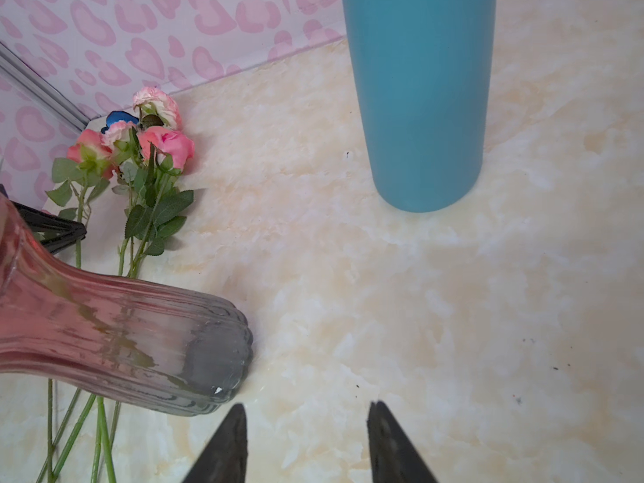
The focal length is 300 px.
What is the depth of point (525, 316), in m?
0.222
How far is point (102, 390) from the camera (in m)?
0.190
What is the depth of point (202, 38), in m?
0.517
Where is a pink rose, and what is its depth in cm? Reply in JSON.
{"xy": [169, 141], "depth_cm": 41.2}
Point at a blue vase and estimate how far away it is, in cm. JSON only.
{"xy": [420, 31], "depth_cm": 15.1}
